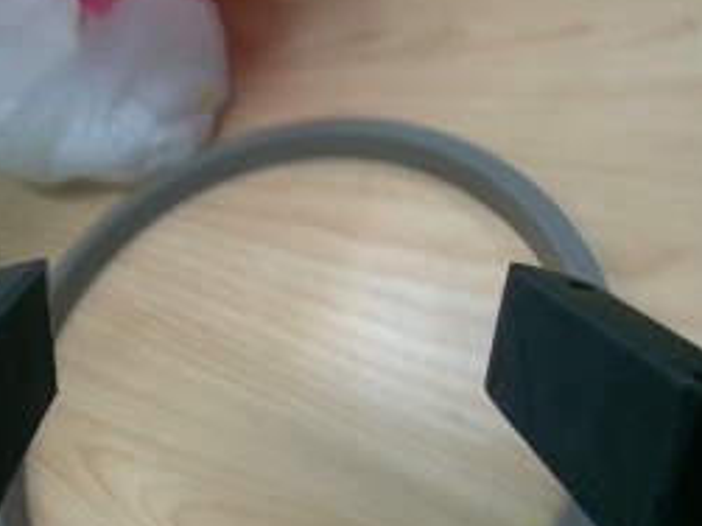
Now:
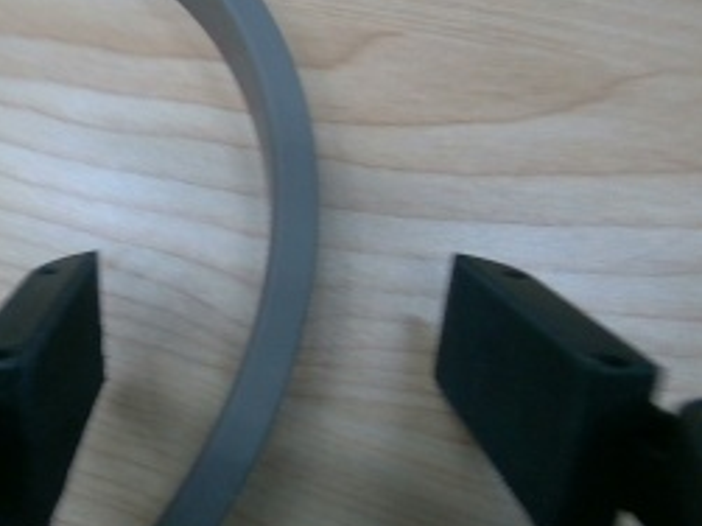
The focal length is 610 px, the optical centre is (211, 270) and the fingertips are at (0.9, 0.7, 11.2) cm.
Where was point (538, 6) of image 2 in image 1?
out of view
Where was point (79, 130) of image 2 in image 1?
[429, 315]
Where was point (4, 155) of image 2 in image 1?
[375, 330]
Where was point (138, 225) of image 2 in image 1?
[475, 388]
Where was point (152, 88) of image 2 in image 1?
[484, 286]
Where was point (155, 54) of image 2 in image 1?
[486, 260]
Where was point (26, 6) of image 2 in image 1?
[388, 223]
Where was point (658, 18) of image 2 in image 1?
out of view
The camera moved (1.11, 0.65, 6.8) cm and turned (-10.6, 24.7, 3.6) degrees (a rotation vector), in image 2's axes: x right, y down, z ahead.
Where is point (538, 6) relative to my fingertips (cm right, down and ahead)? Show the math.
In image 1: out of view, so can't triangulate
Depth by eye ≈ 13.7 cm
Right of the camera = (x − centre x) × depth / focal length = (538 − 211) × 13.7 / 610 = 7.3 cm
Down from the camera = (y − centre y) × depth / focal length = (6 − 270) × 13.7 / 610 = -5.9 cm
Offset = (right, down, depth) − fingertips = (7.3, -5.9, 13.7) − (0.9, 0.7, 11.2) = (6.4, -6.6, 2.5) cm
Would the fingertips close on that exact spot? no
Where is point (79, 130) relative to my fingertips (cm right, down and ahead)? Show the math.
In image 1: (429, 315)
Lens distortion: small
Corrected for the turn = (429, 315) rotated by (10.6, -24.7, -3.6) degrees = (156, 196)
Disparity in x = 156 − 79 = 77 px
Pixels from centre = 156 − 211 = -55 px
Depth = (focal length × move right − pixels from centre × move ahead) / disparity = (610 × 1.11 − (-55) × 6.8) / 77 = (677.1 − (-374)) / 77 = 1051.1 / 77 = 13.7 cm
Right of the camera = (x − centre x) × depth / focal length = (79 − 211) × 13.7 / 610 = -3.0 cm
Down from the camera = (y − centre y) × depth / focal length = (130 − 270) × 13.7 / 610 = -3.1 cm
Offset = (right, down, depth) − fingertips = (-3.0, -3.1, 13.7) − (0.9, 0.7, 11.2) = (-3.9, -3.8, 2.5) cm
Would the fingertips close on that exact spot? no
